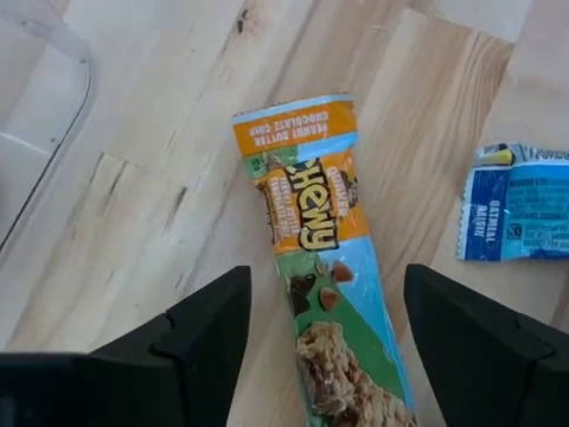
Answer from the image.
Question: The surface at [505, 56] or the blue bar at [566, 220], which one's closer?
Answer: the blue bar at [566, 220]

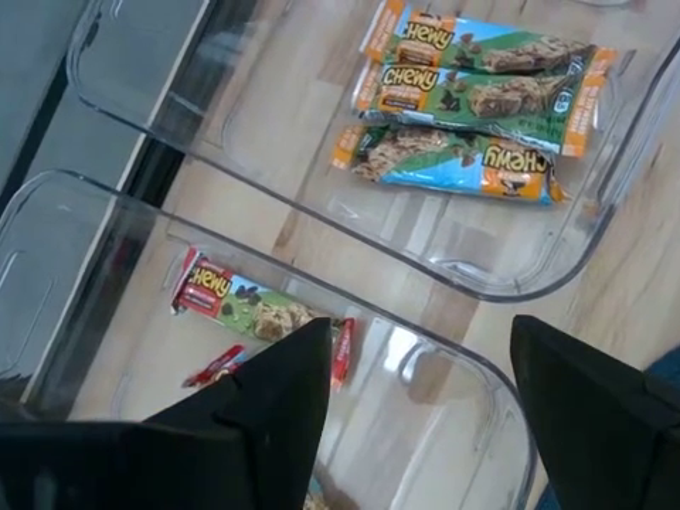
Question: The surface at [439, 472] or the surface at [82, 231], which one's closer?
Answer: the surface at [439, 472]

